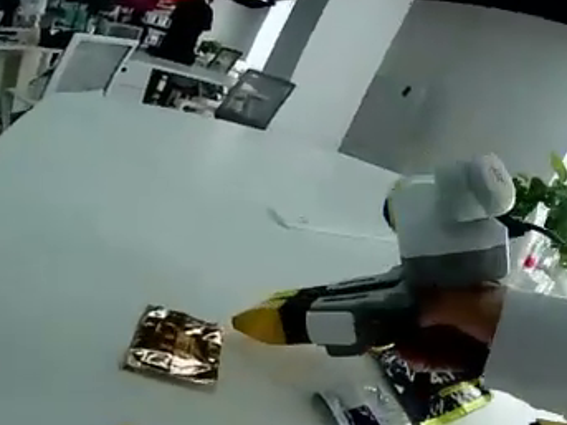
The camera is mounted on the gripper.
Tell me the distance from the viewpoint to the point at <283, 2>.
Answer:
569.5 centimeters
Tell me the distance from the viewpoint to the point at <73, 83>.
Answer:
128.9 centimeters
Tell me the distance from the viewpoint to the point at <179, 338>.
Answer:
22.9 centimeters
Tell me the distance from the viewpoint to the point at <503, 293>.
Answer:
16.2 centimeters
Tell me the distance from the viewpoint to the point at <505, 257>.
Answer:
16.7 centimeters
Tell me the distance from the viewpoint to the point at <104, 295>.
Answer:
24.1 centimeters
